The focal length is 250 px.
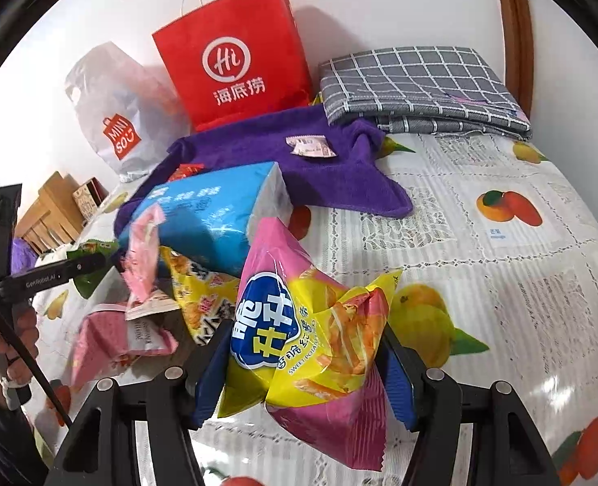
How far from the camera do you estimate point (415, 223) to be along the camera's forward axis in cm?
20.0

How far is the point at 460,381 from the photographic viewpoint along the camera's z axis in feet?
0.355

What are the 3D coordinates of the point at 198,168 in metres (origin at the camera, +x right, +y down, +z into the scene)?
(-0.150, -0.114, 0.344)

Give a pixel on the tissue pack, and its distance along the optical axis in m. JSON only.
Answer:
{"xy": [205, 218], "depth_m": 0.175}

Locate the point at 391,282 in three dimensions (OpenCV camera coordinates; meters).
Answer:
(0.038, 0.016, 0.097)

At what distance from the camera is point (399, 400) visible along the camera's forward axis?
0.070 m

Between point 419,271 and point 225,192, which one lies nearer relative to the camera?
point 419,271

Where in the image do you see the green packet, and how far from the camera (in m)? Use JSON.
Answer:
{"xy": [91, 282], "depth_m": 0.214}

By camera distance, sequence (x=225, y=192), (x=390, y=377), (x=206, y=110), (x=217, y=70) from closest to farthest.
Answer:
(x=390, y=377) < (x=225, y=192) < (x=217, y=70) < (x=206, y=110)

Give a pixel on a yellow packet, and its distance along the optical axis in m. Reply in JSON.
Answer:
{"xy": [202, 296], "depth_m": 0.150}

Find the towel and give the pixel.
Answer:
[299, 165]

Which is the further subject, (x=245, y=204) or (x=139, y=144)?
(x=139, y=144)

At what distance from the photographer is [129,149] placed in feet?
1.348

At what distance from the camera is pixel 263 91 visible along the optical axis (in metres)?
0.364

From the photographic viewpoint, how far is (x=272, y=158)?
0.328 m

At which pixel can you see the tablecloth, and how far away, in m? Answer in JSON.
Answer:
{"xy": [503, 267], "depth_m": 0.147}

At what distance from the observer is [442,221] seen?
19.4cm

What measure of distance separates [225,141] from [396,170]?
30.3cm

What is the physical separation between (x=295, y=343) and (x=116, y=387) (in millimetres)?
69

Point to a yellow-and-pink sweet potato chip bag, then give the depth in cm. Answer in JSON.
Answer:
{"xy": [311, 327], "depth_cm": 8.2}

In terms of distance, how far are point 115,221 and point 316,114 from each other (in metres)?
0.354

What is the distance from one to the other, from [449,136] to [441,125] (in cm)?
2.0

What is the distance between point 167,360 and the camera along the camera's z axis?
16.3cm
